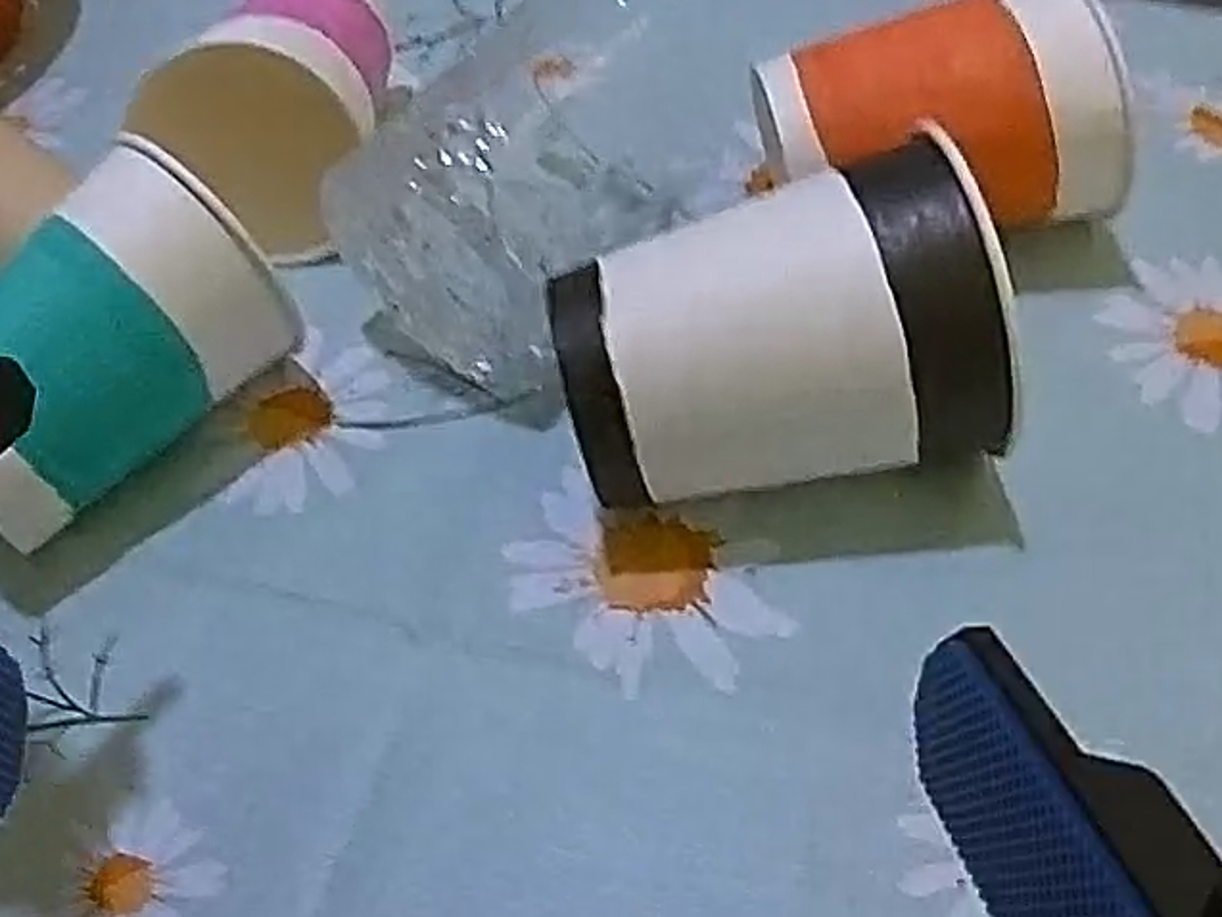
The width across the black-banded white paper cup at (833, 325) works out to 5.9 cm.
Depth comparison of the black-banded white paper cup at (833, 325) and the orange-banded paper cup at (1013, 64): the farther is the orange-banded paper cup.
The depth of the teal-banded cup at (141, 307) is 26.8 cm.
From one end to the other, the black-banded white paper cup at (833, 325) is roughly 9.1 cm.
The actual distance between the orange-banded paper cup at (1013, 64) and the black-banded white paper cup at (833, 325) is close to 10.1 cm.
